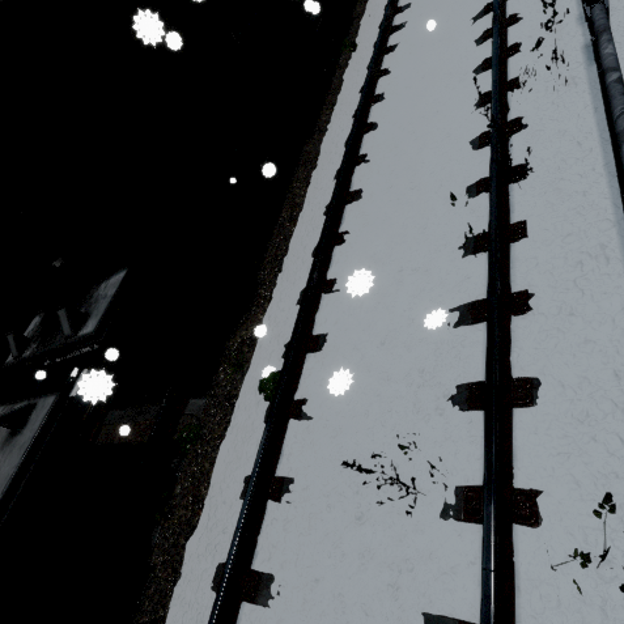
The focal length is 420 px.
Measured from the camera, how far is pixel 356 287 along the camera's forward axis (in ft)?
6.79

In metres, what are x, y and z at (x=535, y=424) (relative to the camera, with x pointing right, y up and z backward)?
(1.46, -0.74, -2.61)

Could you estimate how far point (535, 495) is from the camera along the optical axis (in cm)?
235

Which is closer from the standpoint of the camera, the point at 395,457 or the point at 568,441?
the point at 568,441

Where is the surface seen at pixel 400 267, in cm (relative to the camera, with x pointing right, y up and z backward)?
(93, 45, -431)

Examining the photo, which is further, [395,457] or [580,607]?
[395,457]

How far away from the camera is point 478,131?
15.7 feet

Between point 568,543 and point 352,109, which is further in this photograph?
point 352,109

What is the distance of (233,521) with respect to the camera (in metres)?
3.81

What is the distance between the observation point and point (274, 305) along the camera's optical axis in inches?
221

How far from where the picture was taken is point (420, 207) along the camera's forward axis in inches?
184

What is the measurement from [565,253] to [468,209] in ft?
3.86

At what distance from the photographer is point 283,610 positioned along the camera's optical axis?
9.82ft

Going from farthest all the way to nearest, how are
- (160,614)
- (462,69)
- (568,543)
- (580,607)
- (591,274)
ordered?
(462,69) > (160,614) > (591,274) > (568,543) > (580,607)

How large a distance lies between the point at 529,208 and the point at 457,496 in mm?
2543

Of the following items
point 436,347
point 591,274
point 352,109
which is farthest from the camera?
point 352,109

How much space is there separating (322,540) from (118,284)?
11.5 ft

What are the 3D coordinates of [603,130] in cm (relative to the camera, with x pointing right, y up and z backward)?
(261, 161, -371)

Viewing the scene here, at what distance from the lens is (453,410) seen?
3.03m

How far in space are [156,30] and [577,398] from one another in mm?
2988

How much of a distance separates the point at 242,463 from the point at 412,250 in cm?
280

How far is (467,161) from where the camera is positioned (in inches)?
181

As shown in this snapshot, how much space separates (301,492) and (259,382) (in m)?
1.39
